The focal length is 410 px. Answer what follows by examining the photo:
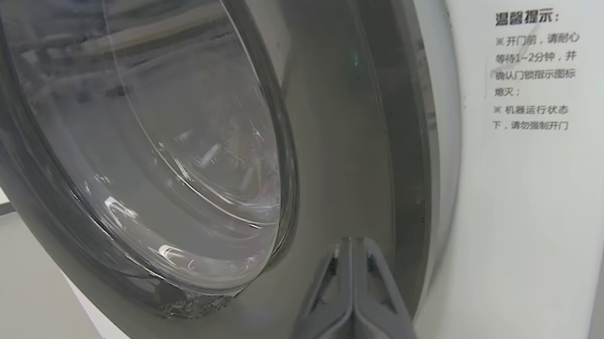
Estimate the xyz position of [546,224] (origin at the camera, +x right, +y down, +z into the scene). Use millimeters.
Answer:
(106, 24, 167)

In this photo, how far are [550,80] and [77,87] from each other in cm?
37.0

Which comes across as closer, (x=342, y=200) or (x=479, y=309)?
(x=342, y=200)

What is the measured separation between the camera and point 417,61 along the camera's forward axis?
0.127m

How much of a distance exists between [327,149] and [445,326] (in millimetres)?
139

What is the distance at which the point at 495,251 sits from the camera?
0.187m

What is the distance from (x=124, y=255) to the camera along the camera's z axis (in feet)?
1.275

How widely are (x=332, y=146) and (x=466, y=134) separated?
59mm

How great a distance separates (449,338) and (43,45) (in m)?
0.377

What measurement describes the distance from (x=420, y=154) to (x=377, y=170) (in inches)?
0.70

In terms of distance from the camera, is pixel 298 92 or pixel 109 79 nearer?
pixel 298 92

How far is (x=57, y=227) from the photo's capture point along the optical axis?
16.06 inches

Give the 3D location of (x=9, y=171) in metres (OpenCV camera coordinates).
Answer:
(-0.272, 0.002, 0.402)

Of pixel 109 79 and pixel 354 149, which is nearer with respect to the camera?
pixel 354 149

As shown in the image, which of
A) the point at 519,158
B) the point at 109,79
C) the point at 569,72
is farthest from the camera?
the point at 109,79

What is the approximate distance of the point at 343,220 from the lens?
171 mm

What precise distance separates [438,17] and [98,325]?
22.99 inches

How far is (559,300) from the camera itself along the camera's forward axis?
180 mm

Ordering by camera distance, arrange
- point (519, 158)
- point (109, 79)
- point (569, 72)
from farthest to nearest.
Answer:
1. point (109, 79)
2. point (519, 158)
3. point (569, 72)

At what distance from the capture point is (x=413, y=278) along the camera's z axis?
0.546 feet

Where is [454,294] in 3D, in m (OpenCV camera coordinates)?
(0.082, 0.068, 0.212)

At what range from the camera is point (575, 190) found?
155 mm

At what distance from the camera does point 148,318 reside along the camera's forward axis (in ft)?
1.218
